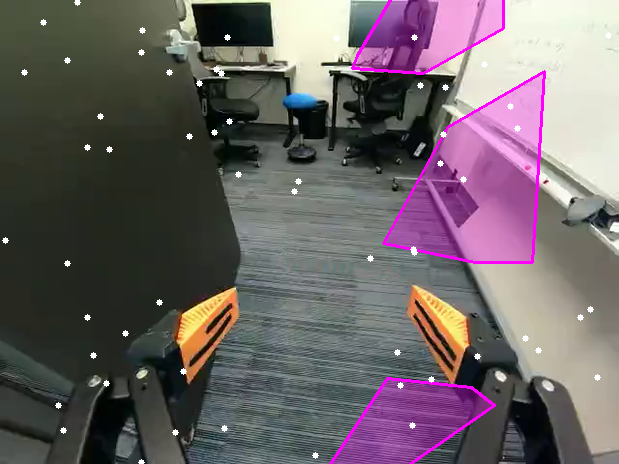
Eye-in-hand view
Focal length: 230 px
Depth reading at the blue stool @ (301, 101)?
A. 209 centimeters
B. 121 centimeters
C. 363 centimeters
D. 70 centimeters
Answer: A
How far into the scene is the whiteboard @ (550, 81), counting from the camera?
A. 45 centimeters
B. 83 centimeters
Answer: B
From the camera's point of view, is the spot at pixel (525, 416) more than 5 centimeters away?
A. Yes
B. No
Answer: A
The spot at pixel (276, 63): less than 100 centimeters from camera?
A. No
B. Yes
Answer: A
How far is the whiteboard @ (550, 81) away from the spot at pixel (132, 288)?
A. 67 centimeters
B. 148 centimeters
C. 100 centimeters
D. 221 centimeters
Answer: B
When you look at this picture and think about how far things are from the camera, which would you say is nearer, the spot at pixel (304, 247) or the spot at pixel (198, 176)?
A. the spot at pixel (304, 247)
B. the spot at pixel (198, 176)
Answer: B
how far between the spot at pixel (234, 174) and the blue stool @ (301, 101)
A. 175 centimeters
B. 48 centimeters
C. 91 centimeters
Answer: C
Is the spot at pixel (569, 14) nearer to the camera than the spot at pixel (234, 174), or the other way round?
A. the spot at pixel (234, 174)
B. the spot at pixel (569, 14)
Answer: B
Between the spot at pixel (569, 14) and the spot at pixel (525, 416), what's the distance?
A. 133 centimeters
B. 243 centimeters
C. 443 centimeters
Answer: A
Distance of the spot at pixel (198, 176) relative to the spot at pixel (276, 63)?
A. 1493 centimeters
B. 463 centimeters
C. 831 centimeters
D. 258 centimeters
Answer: D
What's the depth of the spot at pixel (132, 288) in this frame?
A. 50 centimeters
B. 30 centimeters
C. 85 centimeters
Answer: A
